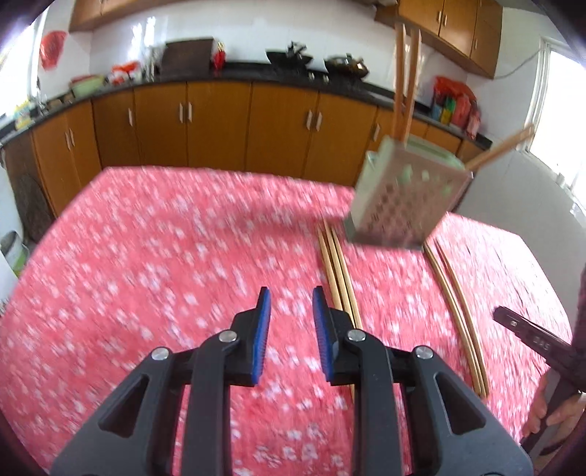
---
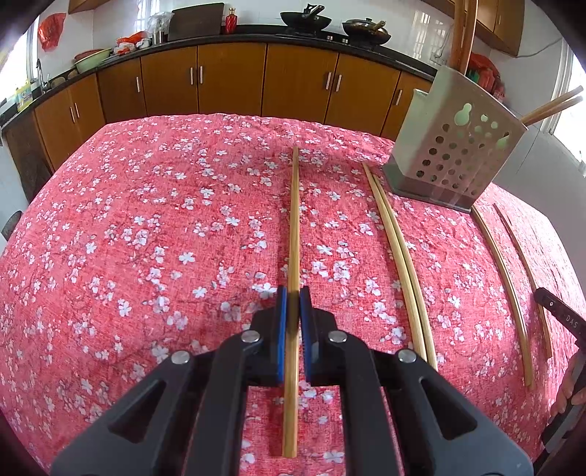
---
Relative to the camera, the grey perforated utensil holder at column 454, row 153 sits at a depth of 17 centimeters.
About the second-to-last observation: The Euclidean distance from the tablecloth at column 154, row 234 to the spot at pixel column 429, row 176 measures 34 centimeters.
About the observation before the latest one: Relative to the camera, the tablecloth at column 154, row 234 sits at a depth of 24 centimeters.
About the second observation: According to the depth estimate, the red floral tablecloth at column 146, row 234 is 15 centimeters from the camera.
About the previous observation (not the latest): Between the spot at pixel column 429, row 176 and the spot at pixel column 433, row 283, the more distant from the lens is the spot at pixel column 433, row 283.
